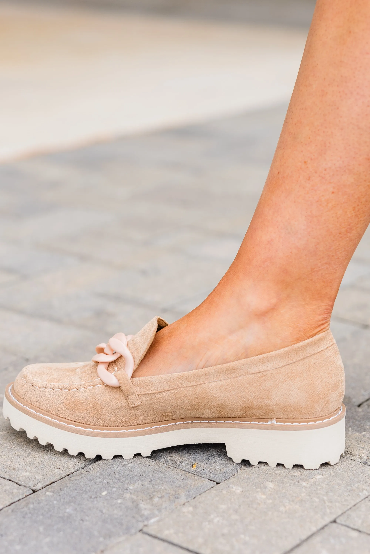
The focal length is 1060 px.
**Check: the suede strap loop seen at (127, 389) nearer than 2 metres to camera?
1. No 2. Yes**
2

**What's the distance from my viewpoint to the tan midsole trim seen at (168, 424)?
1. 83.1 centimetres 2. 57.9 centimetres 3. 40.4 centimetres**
1

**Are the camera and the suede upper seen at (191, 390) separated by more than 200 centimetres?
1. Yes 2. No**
2

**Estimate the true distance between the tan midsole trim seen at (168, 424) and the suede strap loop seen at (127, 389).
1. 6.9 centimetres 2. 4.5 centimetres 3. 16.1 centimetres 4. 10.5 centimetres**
2

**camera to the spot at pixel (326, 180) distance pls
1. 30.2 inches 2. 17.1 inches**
1

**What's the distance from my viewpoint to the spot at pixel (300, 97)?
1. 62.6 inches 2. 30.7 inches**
2

